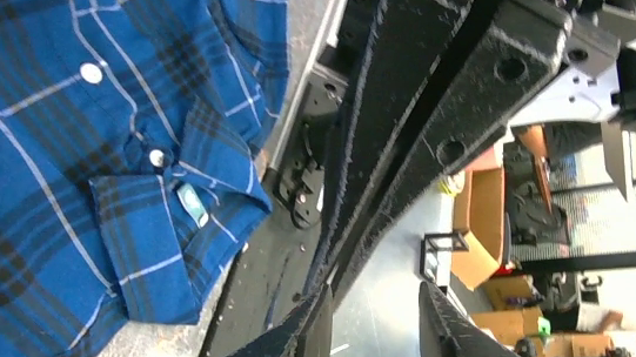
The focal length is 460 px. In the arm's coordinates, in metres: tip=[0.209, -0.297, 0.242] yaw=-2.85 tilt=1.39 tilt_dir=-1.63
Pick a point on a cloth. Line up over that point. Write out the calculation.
Cloth: at (142, 48)
Going straight down, the gripper lands at: (23, 313)
Error right in the picture ≈ 0.044 m
Error up in the picture ≈ 0.203 m
Picture right, in the arm's axes = (cos(yaw), sin(yaw)) = (cos(-2.85), sin(-2.85)) = (-0.958, -0.287)
Picture up, in the arm's axes = (-sin(yaw), cos(yaw)) = (0.287, -0.958)
Move = error right × picture right + error up × picture up = 0.044 × (-0.958, -0.287) + 0.203 × (0.287, -0.958) = (0.016, -0.207) m
New position = tip + move = (0.209, -0.297) + (0.016, -0.207) = (0.225, -0.504) m
Length of the move = √(0.016² + (-0.207)²) = 0.208 m
Lined up already (within 0.02 m)? 0.208 ≥ 0.02, so no
